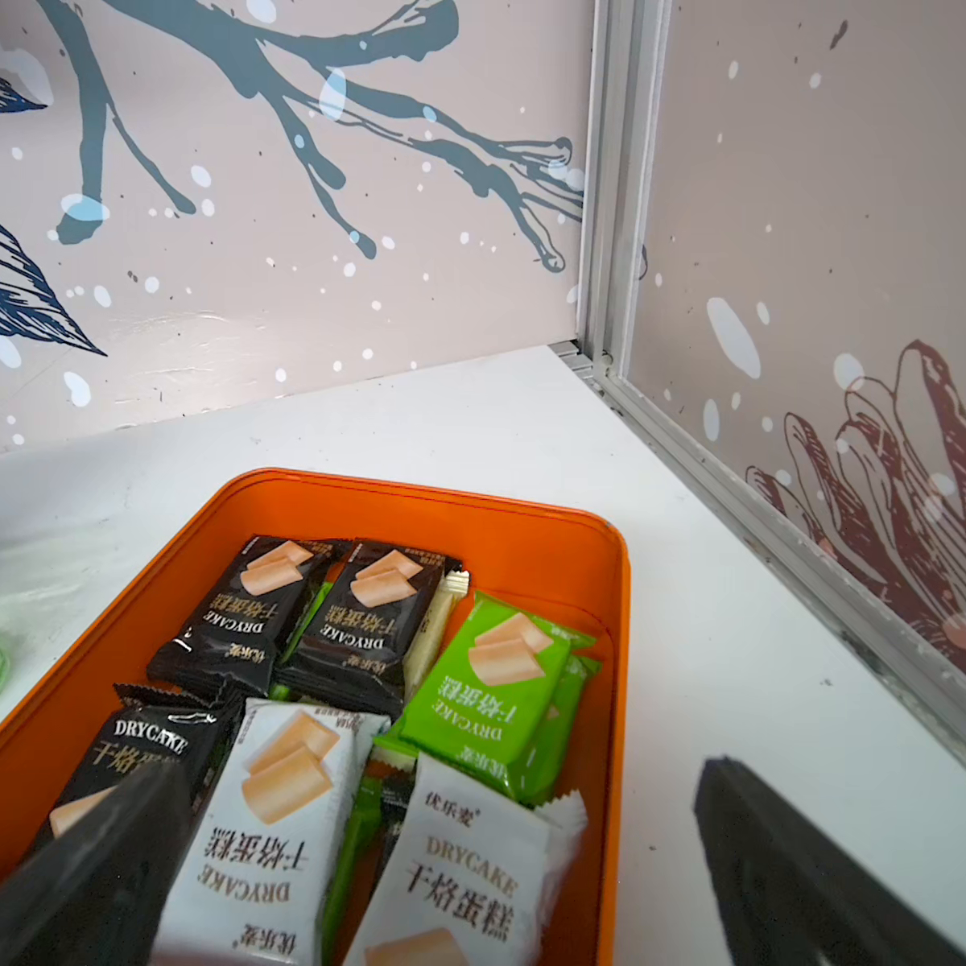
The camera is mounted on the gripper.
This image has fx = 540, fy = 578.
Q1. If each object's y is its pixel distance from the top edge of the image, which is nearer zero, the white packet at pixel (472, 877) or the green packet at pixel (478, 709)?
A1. The green packet.

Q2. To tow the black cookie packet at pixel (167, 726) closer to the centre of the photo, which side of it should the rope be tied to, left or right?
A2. Right.

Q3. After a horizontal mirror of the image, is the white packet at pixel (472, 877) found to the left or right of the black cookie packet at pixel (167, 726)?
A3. Left.

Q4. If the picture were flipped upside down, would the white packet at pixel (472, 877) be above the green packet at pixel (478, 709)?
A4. Yes.

